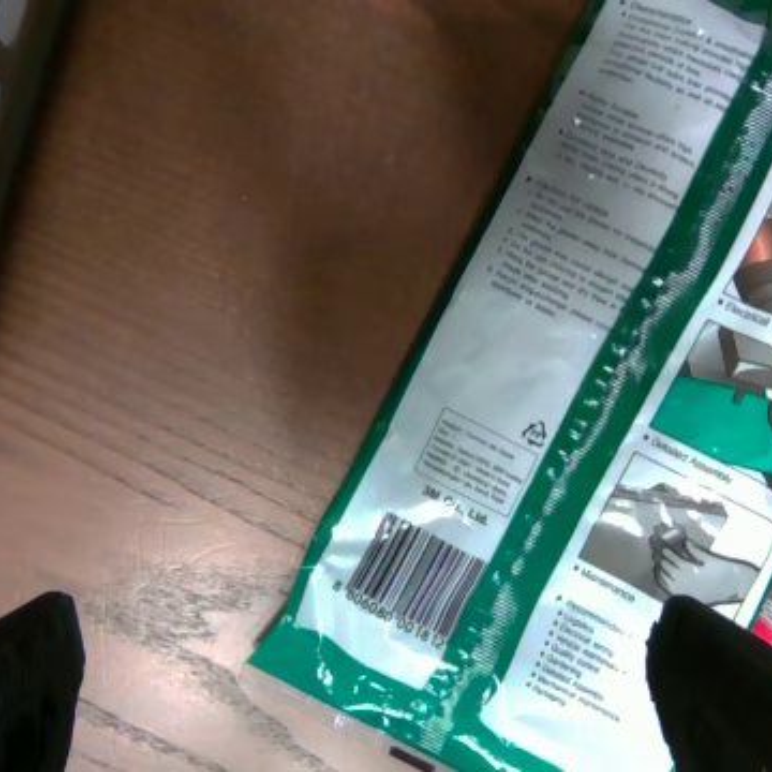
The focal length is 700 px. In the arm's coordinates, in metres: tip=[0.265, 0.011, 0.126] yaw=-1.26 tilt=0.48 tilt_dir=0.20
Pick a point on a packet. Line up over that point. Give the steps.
Packet: at (738, 181)
Spot straight below the gripper: (335, 500)
Error right in the image ~ 0.124 m
Error up in the image ~ 0.102 m
Image right, in the arm's axes = (cos(yaw), sin(yaw)) = (cos(-1.26), sin(-1.26)) = (0.306, -0.952)
Image up, in the arm's axes = (-sin(yaw), cos(yaw)) = (0.952, 0.306)
Move = error right * image right + error up * image up = 0.124 * (0.306, -0.952) + 0.102 * (0.952, 0.306) = (0.135, -0.087) m
Target = tip + move = (0.265, 0.011) + (0.135, -0.087) = (0.400, -0.076) m
Length of the move = sqrt(0.135**2 + (-0.087)**2) = 0.161 m
Lined up to begin with (within 0.02 m)? 0.161 >= 0.02, so no
